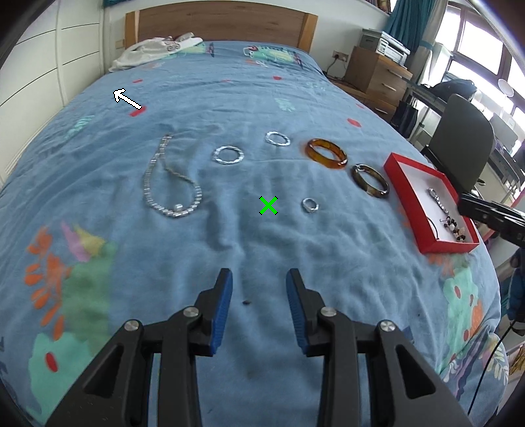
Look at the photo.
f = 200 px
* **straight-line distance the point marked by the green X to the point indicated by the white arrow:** 673 millimeters
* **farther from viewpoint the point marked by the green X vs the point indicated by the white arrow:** The point indicated by the white arrow
